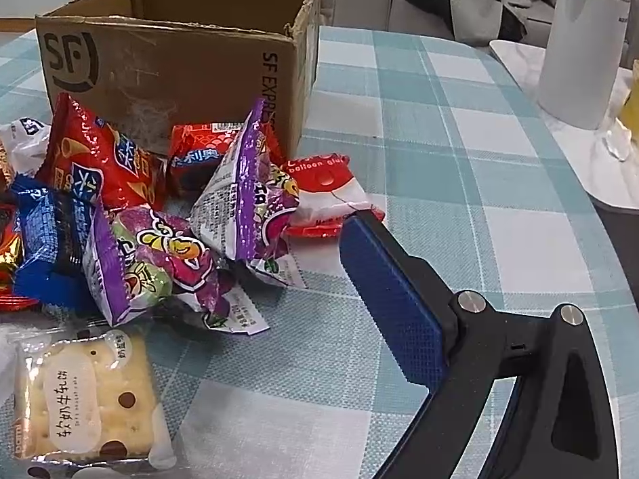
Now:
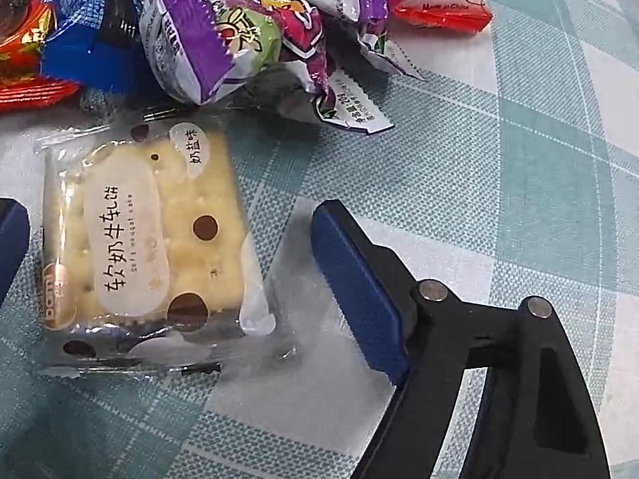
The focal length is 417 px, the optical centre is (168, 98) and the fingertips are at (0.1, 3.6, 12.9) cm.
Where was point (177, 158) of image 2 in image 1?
[109, 354]
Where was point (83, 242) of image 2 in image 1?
[42, 406]
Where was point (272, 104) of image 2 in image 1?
[180, 316]
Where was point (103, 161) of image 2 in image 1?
[57, 354]
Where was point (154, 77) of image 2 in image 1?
[93, 299]
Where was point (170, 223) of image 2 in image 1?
[103, 397]
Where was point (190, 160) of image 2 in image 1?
[118, 356]
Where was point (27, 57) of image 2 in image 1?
[2, 273]
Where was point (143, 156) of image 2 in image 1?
[86, 351]
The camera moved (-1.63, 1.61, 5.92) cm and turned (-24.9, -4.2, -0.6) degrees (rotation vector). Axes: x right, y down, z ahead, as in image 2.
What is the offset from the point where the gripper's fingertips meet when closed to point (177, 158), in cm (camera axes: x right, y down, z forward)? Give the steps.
Same point in image 1: (109, 354)
Lens distortion: too large to triangulate
Depth by eye ≈ 12.5 cm
Right of the camera = (x - centre x) · depth / focal length = (177 - 168) · 12.5 / 417 = 0.3 cm
Down from the camera = (y - centre y) · depth / focal length = (158 - 98) · 12.5 / 417 = 1.8 cm
Offset = (right, down, depth) - fingertips = (0.3, 1.8, 12.5) - (0.1, 3.6, 12.9) = (0.2, -1.8, -0.4) cm
Between the fingers? no
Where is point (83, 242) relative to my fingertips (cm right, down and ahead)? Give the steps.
Same point in image 1: (42, 406)
Lens distortion: too large to triangulate
Depth by eye ≈ 11.1 cm
Right of the camera ≈ -2.4 cm
Down from the camera ≈ 4.0 cm
Offset = (right, down, depth) - fingertips = (-2.4, 4.0, 11.1) - (0.1, 3.6, 12.9) = (-2.5, 0.4, -1.8) cm
Between the fingers? maybe
